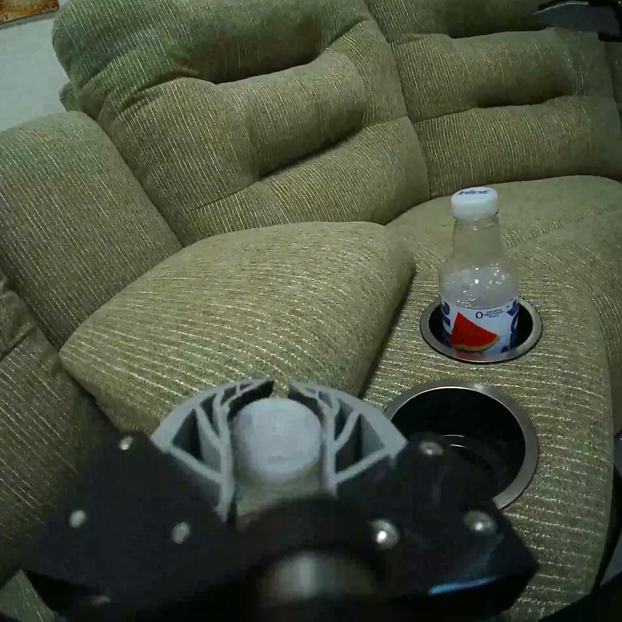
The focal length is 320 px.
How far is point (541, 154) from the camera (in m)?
0.684
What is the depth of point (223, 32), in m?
0.531
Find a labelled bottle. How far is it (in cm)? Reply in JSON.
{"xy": [480, 277], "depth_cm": 24.5}
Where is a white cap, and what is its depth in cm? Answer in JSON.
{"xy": [277, 434], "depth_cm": 9.3}
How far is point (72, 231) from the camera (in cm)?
46.6
